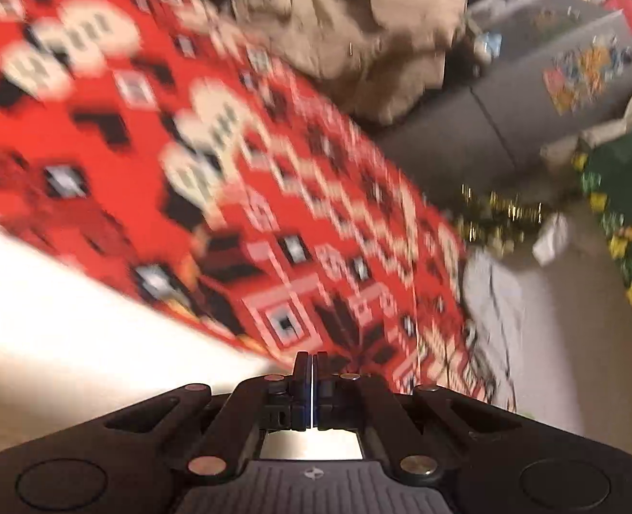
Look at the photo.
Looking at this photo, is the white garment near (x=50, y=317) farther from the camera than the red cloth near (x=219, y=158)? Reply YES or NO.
NO

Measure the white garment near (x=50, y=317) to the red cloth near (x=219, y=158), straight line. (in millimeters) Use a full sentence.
Measured in 3D, the distance from the white garment near (x=50, y=317) to the red cloth near (x=219, y=158) is 158 mm.

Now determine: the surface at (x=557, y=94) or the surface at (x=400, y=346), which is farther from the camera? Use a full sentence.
Between the surface at (x=557, y=94) and the surface at (x=400, y=346), the more distant from the lens is the surface at (x=557, y=94).

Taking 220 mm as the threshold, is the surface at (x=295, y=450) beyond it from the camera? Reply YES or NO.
NO

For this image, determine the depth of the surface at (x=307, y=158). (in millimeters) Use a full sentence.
In camera coordinates, the surface at (x=307, y=158) has a depth of 316 mm.

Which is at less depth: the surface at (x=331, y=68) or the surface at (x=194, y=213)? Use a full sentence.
In the comparison between the surface at (x=331, y=68) and the surface at (x=194, y=213), the closer to the camera is the surface at (x=194, y=213).

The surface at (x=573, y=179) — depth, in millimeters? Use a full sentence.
The picture puts the surface at (x=573, y=179) at a depth of 1141 mm.

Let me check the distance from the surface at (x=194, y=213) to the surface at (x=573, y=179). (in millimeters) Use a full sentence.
A straight line from the surface at (x=194, y=213) to the surface at (x=573, y=179) would be 1480 mm long.

